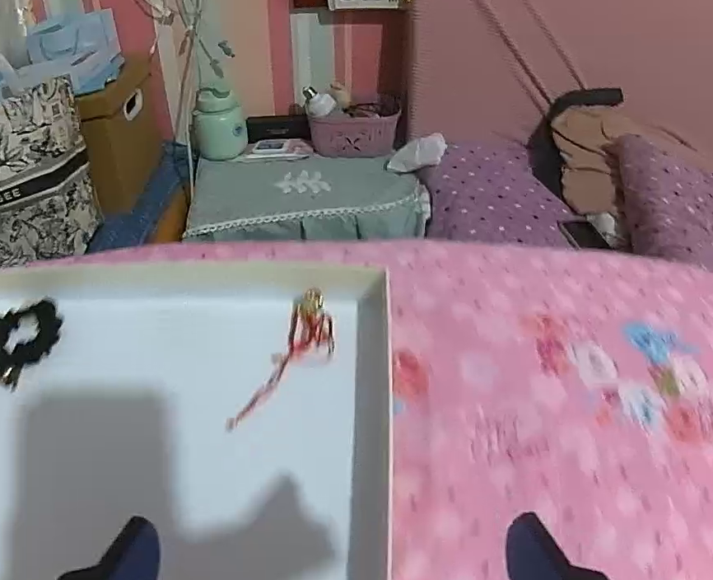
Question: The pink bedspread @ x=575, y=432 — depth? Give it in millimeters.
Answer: About 269 millimeters.

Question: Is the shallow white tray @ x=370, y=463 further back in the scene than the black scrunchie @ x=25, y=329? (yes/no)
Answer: No.

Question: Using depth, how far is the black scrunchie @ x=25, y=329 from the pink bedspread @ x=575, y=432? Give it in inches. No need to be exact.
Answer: Estimated: 15 inches.

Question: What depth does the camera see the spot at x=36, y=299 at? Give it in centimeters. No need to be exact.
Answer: I'd estimate 34 centimeters.

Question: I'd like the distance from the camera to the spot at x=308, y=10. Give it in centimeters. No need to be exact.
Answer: About 96 centimeters from the camera.

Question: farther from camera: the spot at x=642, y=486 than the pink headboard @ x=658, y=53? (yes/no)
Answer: No.

